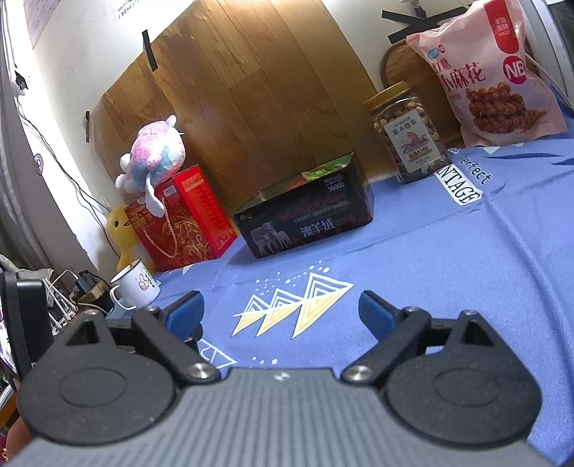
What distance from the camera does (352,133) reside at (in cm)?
48.2

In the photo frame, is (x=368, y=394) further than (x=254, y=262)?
No

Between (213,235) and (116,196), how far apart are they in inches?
16.55

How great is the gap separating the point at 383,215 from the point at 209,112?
419mm

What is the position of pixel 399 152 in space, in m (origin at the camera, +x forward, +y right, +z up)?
(0.379, 0.190, 0.119)

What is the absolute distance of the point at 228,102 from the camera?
50.5 cm

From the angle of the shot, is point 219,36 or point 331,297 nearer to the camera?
point 331,297

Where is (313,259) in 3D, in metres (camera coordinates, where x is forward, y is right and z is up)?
(0.331, 0.044, -0.039)

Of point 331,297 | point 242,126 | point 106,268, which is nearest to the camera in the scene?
point 331,297

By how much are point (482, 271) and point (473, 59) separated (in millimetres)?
325

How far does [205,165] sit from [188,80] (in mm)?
206

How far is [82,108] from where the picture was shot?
0.604 meters

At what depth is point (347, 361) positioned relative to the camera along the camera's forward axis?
17.2 cm

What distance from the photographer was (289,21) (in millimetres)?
395

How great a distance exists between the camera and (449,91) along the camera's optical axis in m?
0.334

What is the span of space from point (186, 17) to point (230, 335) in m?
0.619

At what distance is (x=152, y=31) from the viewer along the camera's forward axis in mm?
458

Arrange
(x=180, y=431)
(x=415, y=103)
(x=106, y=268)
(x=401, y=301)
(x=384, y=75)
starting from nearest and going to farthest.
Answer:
(x=180, y=431)
(x=401, y=301)
(x=415, y=103)
(x=384, y=75)
(x=106, y=268)

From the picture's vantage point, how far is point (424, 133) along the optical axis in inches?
13.66

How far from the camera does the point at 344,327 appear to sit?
20.4cm

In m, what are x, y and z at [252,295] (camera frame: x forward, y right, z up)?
(0.324, -0.033, -0.084)

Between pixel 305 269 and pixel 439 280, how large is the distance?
162mm

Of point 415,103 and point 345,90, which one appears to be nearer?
point 415,103
